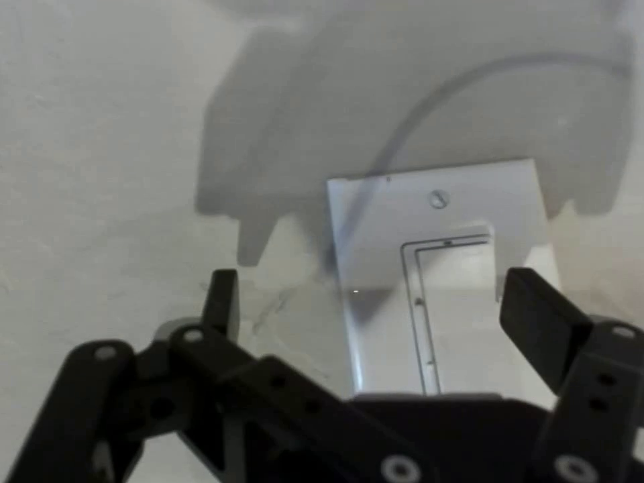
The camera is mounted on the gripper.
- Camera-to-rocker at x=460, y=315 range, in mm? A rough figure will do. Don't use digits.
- One hundred seventy-seven millimetres.
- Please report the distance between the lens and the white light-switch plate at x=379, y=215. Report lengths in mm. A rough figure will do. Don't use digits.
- One hundred eighty-four millimetres.
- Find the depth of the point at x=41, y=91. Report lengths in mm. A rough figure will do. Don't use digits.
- One hundred eighty-seven millimetres.
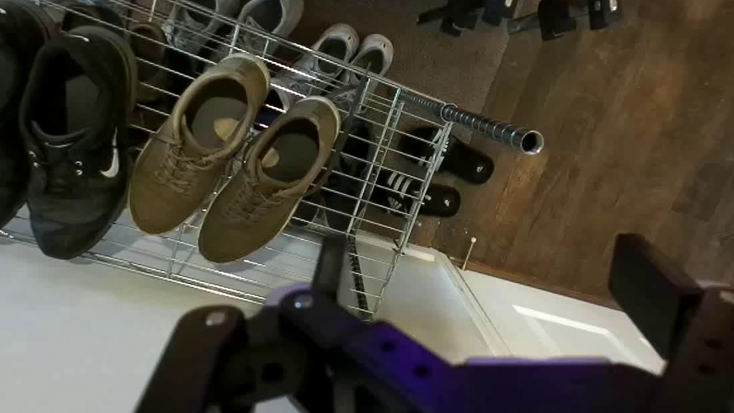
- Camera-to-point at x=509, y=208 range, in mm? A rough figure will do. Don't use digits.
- One thousand four hundred eighty-seven millimetres.
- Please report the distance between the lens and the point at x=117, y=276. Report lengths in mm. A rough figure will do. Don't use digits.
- Seven hundred sixty-four millimetres.
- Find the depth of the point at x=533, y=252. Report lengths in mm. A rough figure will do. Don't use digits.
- One thousand five hundred forty-five millimetres.
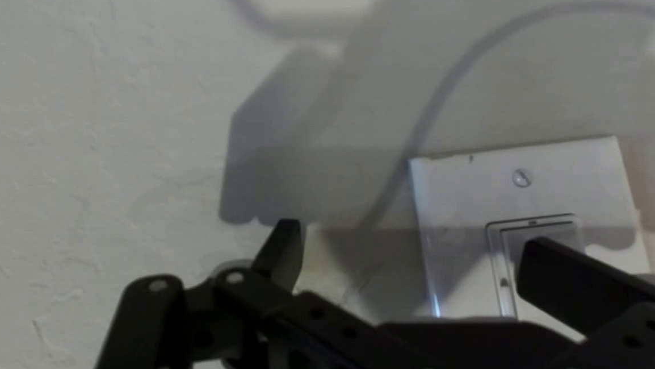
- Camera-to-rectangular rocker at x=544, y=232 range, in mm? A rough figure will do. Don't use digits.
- One hundred forty-seven millimetres.
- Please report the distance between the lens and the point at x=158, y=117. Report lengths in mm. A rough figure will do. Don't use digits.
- One hundred sixty-nine millimetres.
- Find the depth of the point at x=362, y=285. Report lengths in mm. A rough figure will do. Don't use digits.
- One hundred fifty-four millimetres.
